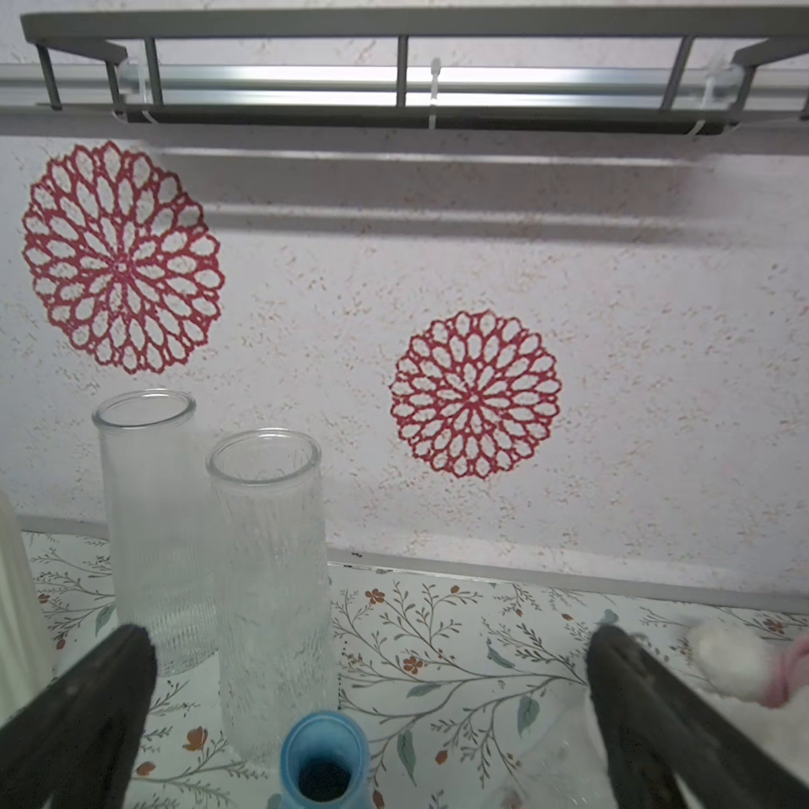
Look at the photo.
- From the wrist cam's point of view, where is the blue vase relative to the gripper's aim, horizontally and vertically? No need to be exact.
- left: 1in; down: 6in
